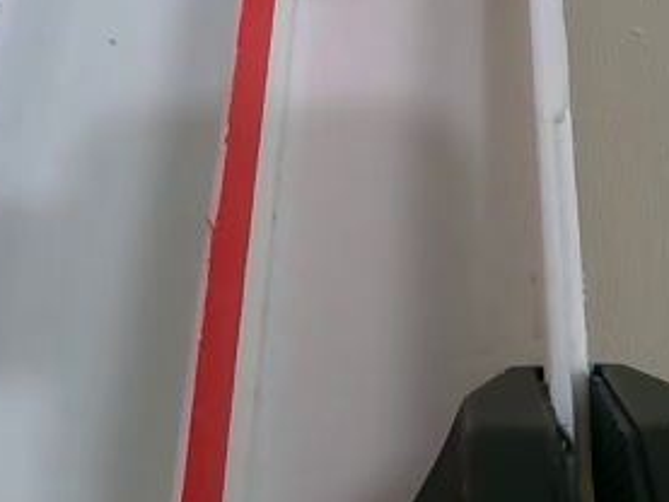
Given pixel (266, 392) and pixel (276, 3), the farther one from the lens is pixel (276, 3).
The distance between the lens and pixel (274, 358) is 11.5 cm.
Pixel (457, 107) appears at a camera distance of 12.9 cm.
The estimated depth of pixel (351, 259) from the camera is 12.2 cm.
